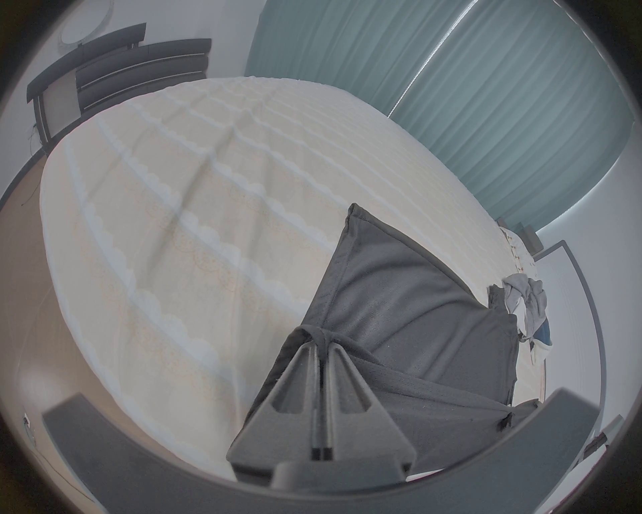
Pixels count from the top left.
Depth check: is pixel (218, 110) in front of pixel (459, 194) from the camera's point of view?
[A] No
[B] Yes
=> B
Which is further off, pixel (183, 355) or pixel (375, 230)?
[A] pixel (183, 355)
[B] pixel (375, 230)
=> B
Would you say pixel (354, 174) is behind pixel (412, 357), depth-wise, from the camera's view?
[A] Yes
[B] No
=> A
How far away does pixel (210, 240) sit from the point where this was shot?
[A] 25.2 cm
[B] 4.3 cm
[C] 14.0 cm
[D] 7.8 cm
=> C
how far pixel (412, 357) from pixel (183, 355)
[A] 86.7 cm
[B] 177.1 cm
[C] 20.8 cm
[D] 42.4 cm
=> C
